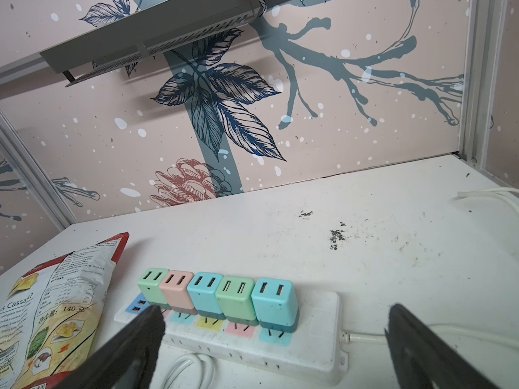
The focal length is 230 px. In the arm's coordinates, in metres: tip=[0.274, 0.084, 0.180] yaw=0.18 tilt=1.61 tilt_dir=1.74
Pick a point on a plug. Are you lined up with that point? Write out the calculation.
Plug: at (275, 300)
Where the gripper would land if lowered vertically: below the image
Gap right in the image ≈ -0.022 m
Gap up in the image ≈ 0.090 m
Image right, in the arm's axes = (cos(yaw), sin(yaw)) = (cos(0.18), sin(0.18)) = (0.984, 0.179)
Image up, in the arm's axes = (-sin(yaw), cos(yaw)) = (-0.179, 0.984)
Move = gap right · image right + gap up · image up = -0.022 · (0.984, 0.179) + 0.090 · (-0.179, 0.984) = (-0.038, 0.085) m
New position = tip + move = (0.274, 0.084) + (-0.038, 0.085) = (0.236, 0.169) m
Length of the move = √((-0.038)² + 0.085²) = 0.093 m
Lined up (within 0.02 m)? 0.093 ≥ 0.02, so no
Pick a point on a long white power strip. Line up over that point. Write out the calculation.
Long white power strip: at (304, 355)
Where the gripper would land if lowered vertically: below the image
Gap right in the image ≈ -0.005 m
Gap up in the image ≈ 0.067 m
Image right, in the arm's axes = (cos(yaw), sin(yaw)) = (cos(0.18), sin(0.18)) = (0.984, 0.179)
Image up, in the arm's axes = (-sin(yaw), cos(yaw)) = (-0.179, 0.984)
Move = gap right · image right + gap up · image up = -0.005 · (0.984, 0.179) + 0.067 · (-0.179, 0.984) = (-0.017, 0.065) m
New position = tip + move = (0.274, 0.084) + (-0.017, 0.065) = (0.257, 0.149) m
Length of the move = √((-0.017)² + 0.065²) = 0.067 m
Lined up already (within 0.02 m)? 0.067 ≥ 0.02, so no
